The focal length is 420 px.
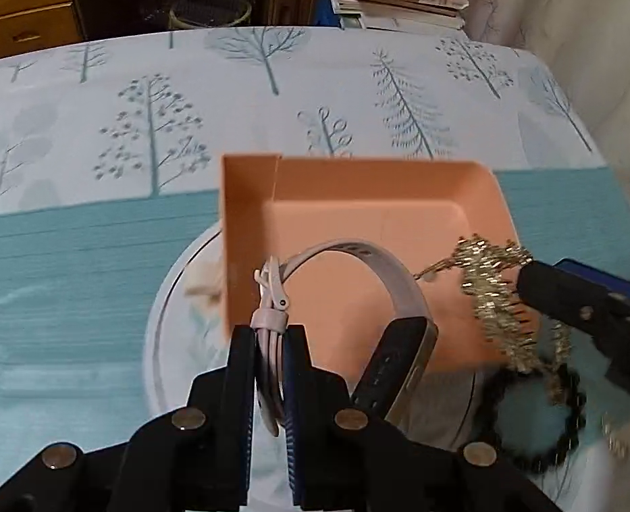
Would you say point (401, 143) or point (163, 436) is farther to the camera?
point (401, 143)

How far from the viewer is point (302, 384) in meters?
0.092

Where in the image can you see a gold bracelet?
(499, 297)

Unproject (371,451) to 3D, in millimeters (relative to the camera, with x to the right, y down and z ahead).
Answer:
(11, 35, 68)

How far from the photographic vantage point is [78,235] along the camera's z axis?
240 mm

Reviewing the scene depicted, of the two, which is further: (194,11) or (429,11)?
(194,11)

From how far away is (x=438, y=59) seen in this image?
380 mm

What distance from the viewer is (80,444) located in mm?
187

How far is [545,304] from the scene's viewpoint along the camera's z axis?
0.147m

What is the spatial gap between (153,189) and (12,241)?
0.357 feet

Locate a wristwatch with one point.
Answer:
(360, 250)

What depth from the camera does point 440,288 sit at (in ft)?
0.864

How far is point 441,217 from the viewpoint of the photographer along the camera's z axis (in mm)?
289

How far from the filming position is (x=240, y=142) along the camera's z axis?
11.51 inches

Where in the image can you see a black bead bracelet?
(533, 419)

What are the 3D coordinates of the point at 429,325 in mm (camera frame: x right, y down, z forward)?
(39, 23, 136)

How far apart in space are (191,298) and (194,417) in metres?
0.170

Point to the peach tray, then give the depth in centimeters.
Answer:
(371,209), 28.1 centimeters

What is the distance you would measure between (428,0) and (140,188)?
2.191 feet

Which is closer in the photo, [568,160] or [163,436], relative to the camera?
[163,436]

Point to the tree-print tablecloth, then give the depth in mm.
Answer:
[60,317], 215 mm

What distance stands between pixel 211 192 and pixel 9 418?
0.649 feet
